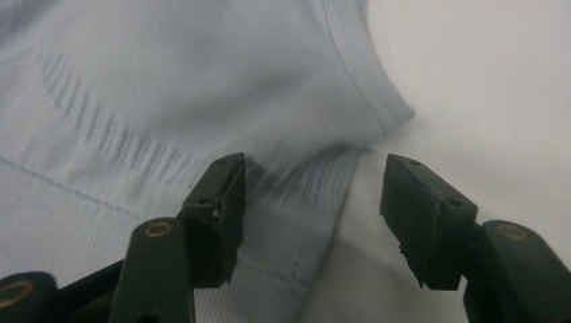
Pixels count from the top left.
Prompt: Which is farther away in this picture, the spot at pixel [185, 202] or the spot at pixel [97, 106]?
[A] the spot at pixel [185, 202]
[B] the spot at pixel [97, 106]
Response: [B] the spot at pixel [97, 106]

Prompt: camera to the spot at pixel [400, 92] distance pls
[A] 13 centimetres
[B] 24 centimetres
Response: [A] 13 centimetres

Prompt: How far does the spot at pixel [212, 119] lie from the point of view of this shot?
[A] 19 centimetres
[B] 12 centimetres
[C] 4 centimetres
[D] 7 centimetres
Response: [B] 12 centimetres

